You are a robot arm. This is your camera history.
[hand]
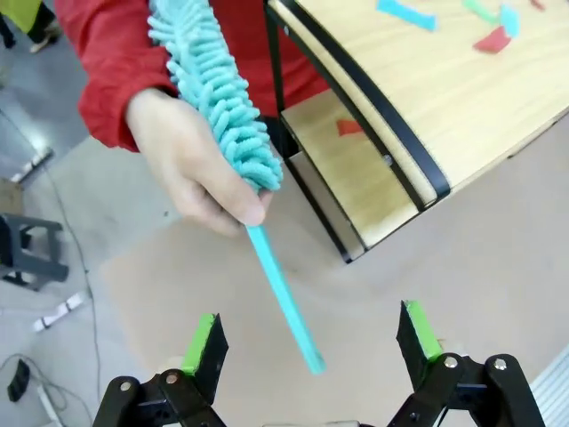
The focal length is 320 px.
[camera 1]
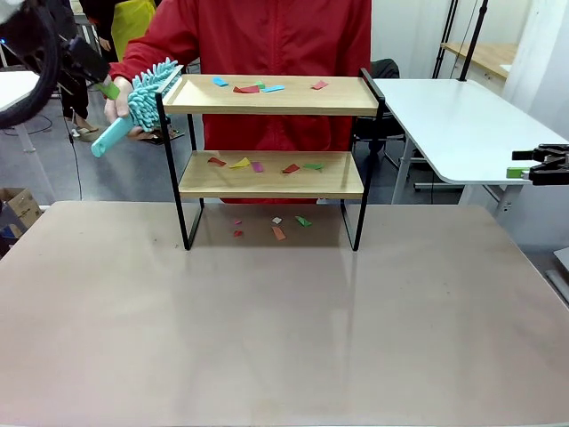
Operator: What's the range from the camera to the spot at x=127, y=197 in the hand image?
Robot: ~151.3 centimetres
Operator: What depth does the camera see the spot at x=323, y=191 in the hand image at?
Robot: ~53.5 centimetres
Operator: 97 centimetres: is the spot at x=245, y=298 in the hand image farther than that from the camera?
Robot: Nope
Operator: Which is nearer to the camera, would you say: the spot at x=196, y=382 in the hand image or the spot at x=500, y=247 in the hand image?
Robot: The spot at x=196, y=382 in the hand image
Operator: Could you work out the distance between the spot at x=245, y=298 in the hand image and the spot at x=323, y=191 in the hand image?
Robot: ~21.6 centimetres
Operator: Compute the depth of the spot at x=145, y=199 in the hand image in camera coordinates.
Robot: ~150.4 centimetres
